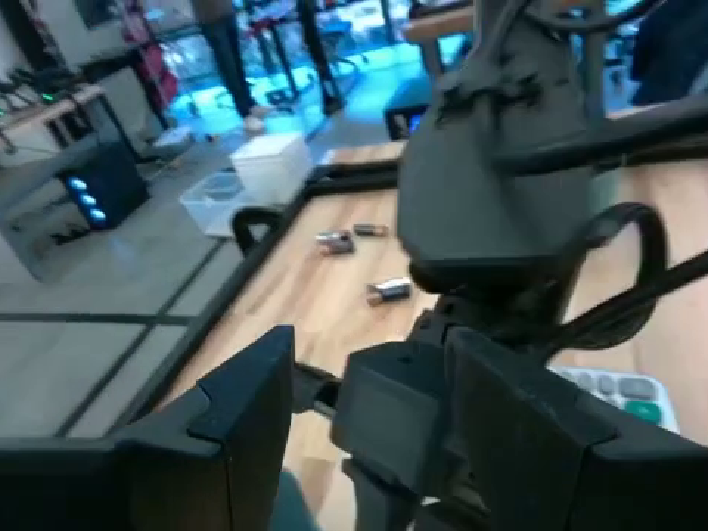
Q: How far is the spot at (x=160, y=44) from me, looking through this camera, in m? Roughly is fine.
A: 4.37 m from the camera.
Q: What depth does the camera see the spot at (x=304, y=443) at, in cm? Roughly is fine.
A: Close to 41 cm.
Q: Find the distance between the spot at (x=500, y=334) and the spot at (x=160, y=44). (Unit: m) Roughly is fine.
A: Estimated: 5.03 m.
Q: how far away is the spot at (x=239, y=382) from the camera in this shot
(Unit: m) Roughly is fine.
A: About 0.08 m from the camera.
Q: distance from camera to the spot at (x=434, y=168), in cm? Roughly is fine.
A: Close to 16 cm.
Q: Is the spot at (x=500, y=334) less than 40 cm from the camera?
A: yes
